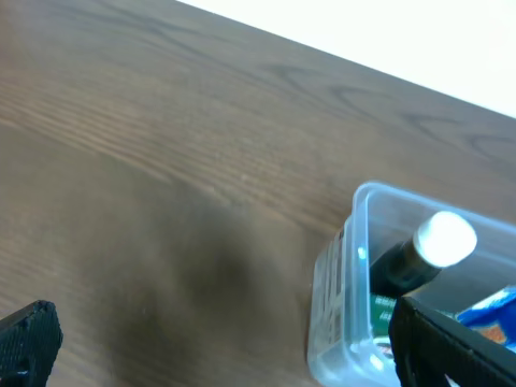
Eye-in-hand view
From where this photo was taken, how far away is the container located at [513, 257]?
26.9 cm

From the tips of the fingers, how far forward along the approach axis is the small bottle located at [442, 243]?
11.1 cm

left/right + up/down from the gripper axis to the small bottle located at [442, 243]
right: 14.2 cm, down: 5.1 cm

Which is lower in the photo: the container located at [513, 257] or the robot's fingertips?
the robot's fingertips

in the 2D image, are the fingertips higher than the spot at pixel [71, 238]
no

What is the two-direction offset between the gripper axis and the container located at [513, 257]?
right: 23.2 cm, down: 9.0 cm

